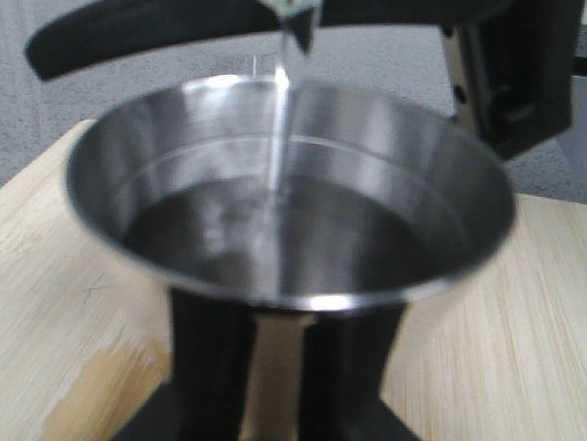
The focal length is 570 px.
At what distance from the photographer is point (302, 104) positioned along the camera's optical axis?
0.08 meters

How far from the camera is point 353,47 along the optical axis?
0.53 meters

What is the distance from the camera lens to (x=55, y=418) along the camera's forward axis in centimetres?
16.1

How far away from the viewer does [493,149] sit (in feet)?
0.40

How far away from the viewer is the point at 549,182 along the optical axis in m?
0.35

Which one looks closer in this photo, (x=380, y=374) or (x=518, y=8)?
(x=380, y=374)

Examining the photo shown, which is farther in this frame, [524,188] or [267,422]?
[524,188]

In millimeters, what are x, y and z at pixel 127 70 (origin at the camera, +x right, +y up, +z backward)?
(-127, 114, -428)

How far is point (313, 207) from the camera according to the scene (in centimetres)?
8.5

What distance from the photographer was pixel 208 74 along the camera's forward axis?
0.44 meters

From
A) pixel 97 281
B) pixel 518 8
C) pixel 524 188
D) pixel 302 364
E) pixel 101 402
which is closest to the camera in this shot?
pixel 302 364

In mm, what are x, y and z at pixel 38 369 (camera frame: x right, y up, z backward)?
(-79, -46, -174)

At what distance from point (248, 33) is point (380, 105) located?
0.02m

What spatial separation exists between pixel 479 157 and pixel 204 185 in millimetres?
38

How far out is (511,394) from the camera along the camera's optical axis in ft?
0.62

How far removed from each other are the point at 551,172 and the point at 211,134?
327 mm

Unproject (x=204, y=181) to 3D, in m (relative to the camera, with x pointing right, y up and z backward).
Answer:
(-0.013, 0.006, -0.083)

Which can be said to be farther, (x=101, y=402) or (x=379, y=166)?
(x=101, y=402)

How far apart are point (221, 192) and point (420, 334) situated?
0.116 feet

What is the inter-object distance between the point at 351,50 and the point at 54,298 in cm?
39.5

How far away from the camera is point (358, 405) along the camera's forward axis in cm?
6.4

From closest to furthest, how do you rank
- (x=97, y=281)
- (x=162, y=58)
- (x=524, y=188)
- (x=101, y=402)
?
(x=101, y=402), (x=97, y=281), (x=524, y=188), (x=162, y=58)

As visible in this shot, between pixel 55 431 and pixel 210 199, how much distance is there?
0.365 ft
